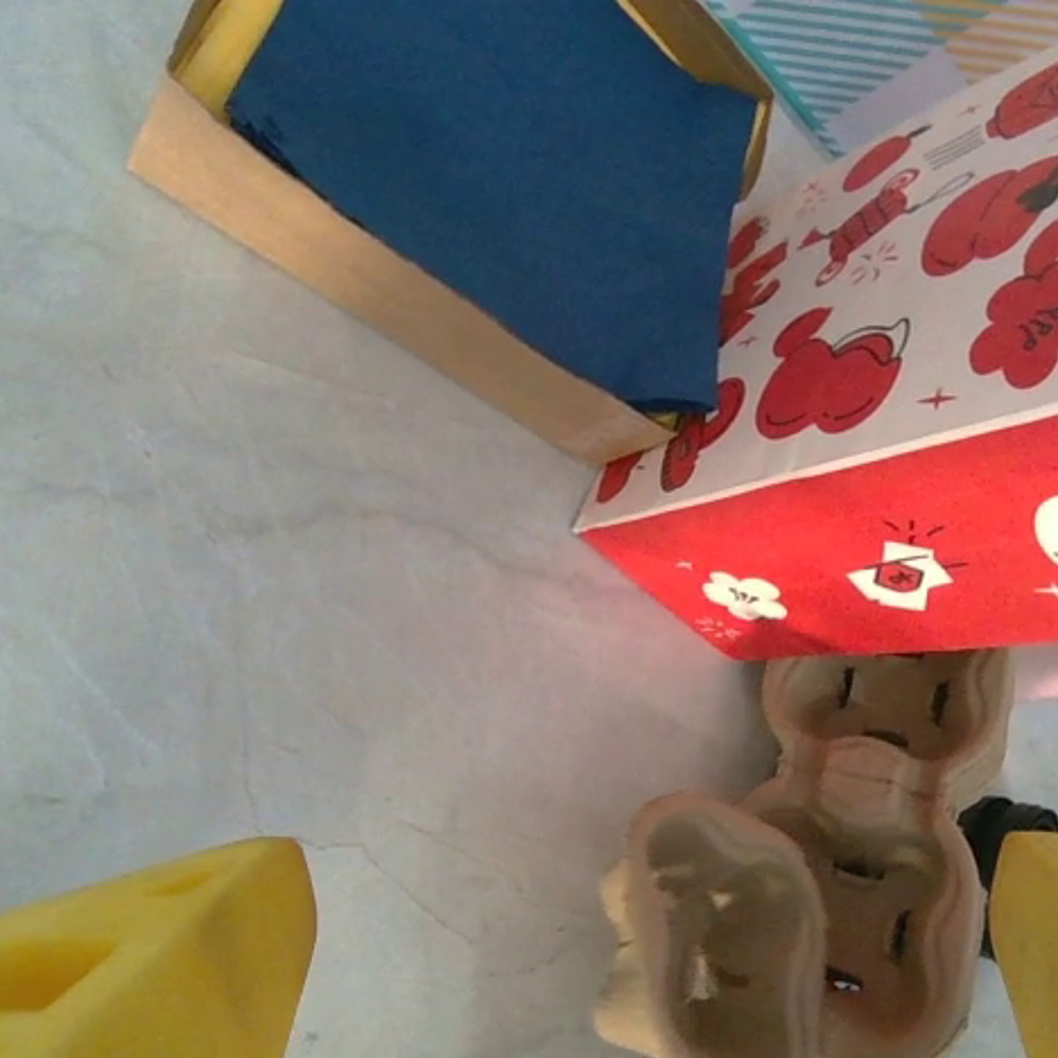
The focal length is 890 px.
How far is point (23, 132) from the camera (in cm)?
27.2
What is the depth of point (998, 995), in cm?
53.4
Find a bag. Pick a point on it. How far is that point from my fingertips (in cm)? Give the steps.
Where the fingertips would meet: at (650, 881), depth ≈ 9.3 cm
Bag: at (1020, 417), depth ≈ 23.8 cm
Forward = object depth − fingertip depth = 23.8 − 9.3 = 14.5 cm
Right of the fingertips ≈ 10.1 cm
Down from the fingertips ≈ -7.0 cm
Straight-line distance = √(forward² + right² + down²) = √(14.5² + 10.1² + (-7.0)²) = 19.0 cm
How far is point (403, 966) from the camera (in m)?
0.307
